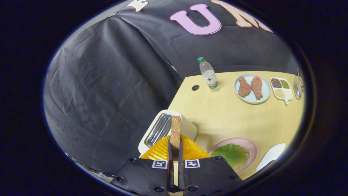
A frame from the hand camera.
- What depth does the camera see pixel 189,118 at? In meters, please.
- 0.448 meters.
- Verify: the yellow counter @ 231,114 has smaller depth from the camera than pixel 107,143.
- Yep.
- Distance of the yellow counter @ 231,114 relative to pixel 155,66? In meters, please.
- 0.663 meters.
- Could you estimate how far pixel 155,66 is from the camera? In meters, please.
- 0.673 meters.
